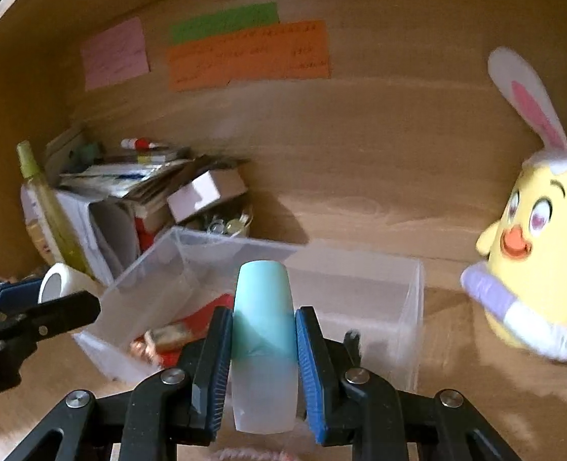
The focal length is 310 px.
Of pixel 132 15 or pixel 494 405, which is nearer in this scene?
pixel 494 405

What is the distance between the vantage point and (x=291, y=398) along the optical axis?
0.10m

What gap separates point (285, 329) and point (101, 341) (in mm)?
169

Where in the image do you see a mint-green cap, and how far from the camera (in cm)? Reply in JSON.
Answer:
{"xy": [263, 344], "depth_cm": 10.6}

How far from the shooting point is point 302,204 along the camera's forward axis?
0.39 meters

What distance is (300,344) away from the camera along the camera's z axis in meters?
0.10

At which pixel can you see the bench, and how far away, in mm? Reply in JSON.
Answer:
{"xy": [443, 343], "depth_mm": 256}

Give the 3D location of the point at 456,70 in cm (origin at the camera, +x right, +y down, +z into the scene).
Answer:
(17.5, -15.9, 24.8)

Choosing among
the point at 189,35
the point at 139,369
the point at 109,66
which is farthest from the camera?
the point at 109,66

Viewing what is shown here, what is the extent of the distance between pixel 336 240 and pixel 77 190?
34.0 centimetres

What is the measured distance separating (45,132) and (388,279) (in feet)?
1.87

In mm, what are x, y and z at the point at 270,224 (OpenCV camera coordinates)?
(-18, -8, 423)

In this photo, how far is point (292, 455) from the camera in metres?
0.18

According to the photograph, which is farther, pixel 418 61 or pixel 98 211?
pixel 98 211

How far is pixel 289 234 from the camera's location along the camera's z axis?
16.54 inches

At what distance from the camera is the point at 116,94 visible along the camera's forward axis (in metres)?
0.40

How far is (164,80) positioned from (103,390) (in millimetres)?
378

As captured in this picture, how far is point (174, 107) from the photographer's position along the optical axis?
0.38 m

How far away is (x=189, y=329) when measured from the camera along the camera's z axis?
0.863 ft
